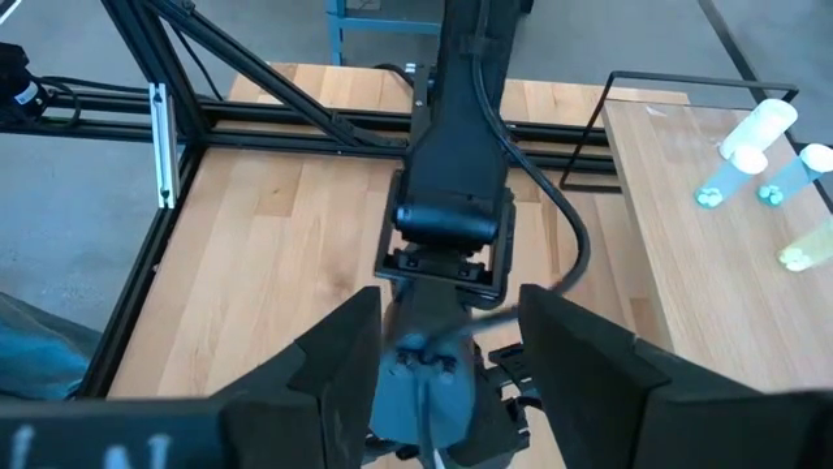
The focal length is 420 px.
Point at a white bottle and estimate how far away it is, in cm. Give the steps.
Location: (773, 116)
Opposite edges: (745, 119), (769, 144)
Apparent size = √((769 − 745)² + (144 − 119)²) = 35 px
Real size ≈ 3.3 cm
Distance from the camera = focal length × real size / apparent size = 420 × 3.3 / 35 = 39.6 cm
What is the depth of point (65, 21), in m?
2.054
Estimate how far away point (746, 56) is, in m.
2.236
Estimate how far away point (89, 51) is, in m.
1.946
